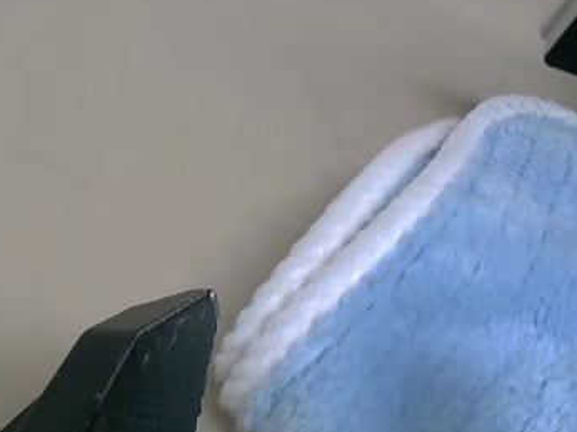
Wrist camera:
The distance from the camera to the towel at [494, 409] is 16 cm.
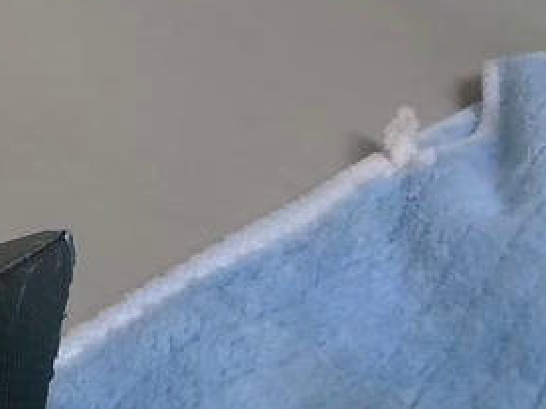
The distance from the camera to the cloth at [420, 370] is 17 cm.
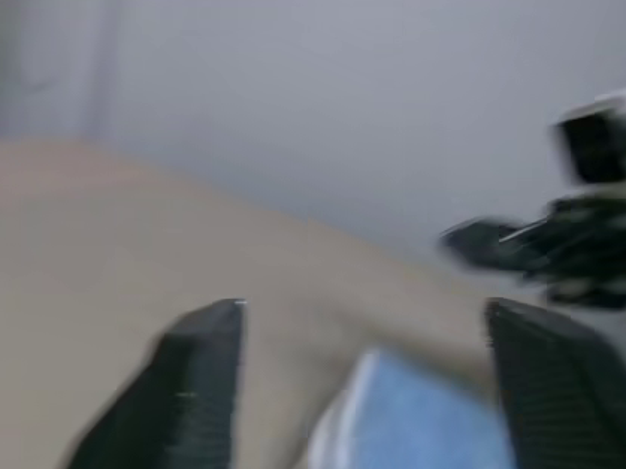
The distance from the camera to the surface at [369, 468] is 29 cm.
